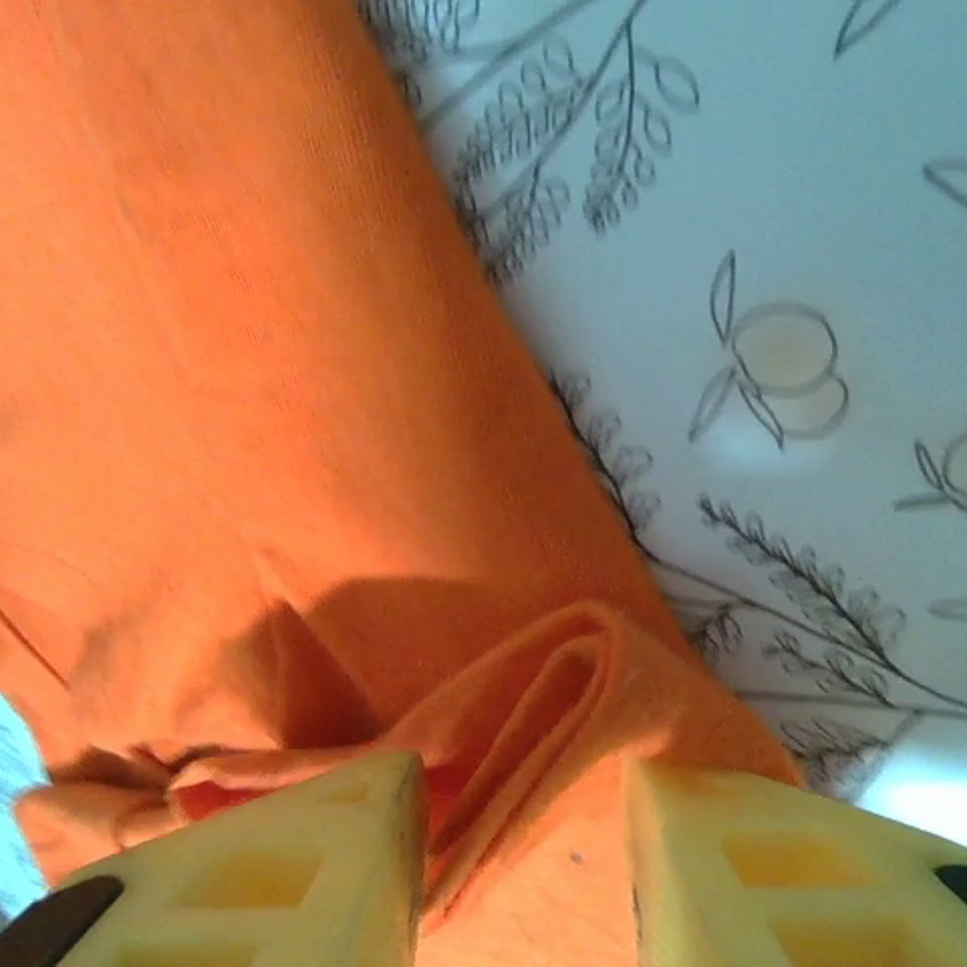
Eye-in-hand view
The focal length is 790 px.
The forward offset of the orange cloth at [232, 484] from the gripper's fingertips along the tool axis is 1.4 inches.
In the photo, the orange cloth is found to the left of the gripper.
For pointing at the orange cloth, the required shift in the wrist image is up.
